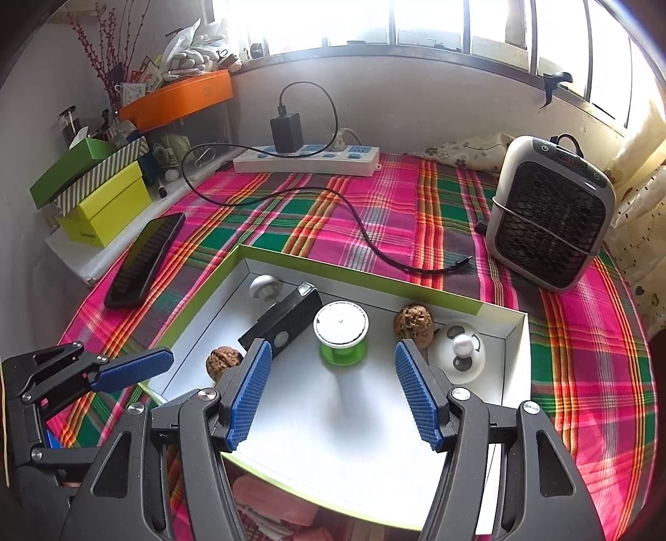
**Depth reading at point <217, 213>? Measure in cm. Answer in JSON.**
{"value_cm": 32.6}

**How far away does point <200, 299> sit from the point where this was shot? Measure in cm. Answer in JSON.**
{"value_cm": 18.3}

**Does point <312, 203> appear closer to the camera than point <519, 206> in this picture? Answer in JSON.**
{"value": false}

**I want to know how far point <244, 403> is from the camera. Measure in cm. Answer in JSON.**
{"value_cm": 7.8}

